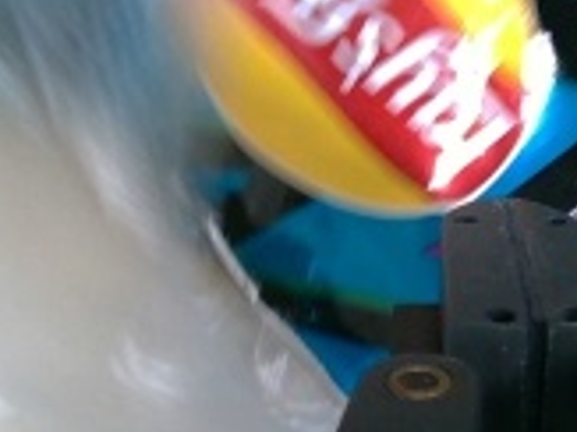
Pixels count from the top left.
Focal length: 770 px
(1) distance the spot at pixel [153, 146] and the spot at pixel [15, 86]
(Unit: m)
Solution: Around 0.031 meters
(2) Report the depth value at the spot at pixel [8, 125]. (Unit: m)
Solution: Around 0.180 meters
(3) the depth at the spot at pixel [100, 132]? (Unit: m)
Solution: Around 0.182 meters
